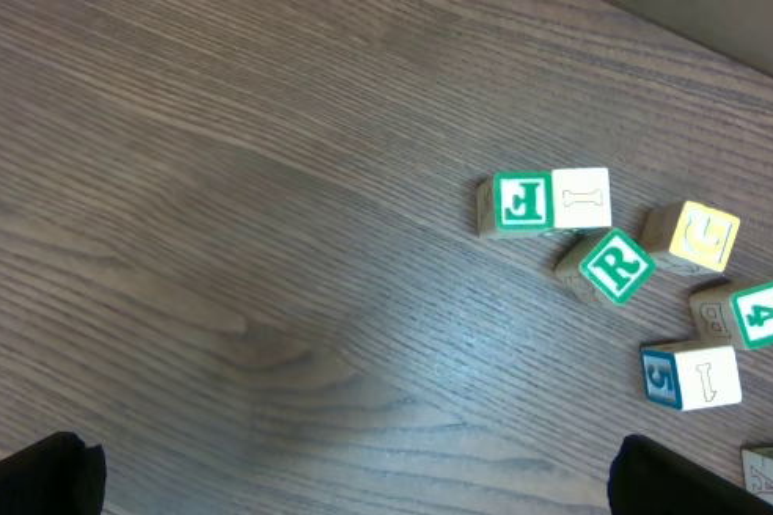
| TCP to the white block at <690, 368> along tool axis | 5.5 inches. |
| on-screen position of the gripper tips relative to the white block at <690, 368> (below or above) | Below. |
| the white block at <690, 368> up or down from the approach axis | Down. |
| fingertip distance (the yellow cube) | 9.9 inches. |
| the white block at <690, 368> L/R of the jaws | Right. |
